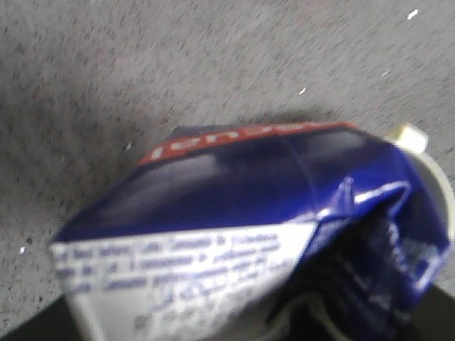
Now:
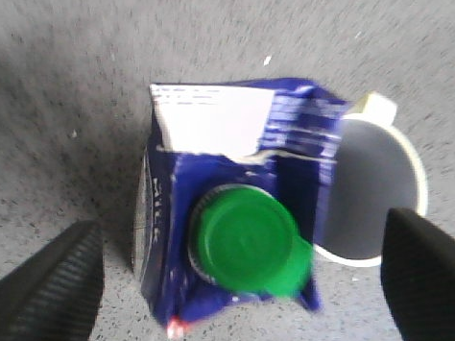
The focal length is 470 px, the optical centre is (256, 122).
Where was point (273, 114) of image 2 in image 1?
moved
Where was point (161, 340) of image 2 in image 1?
out of view
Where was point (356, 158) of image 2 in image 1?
hidden
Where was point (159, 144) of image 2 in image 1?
moved
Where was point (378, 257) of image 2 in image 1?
hidden
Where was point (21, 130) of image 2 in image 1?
[82, 140]
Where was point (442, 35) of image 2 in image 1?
out of view
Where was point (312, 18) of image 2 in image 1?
[343, 57]
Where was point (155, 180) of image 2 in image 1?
moved
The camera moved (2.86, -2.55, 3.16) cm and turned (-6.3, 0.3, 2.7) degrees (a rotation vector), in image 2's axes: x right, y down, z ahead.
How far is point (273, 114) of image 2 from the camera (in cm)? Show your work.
In image 1: it moved, so can't triangulate
Depth by eye: about 17.1 cm
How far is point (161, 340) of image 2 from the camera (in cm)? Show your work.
In image 1: out of view, so can't triangulate
Depth by eye: about 32.1 cm
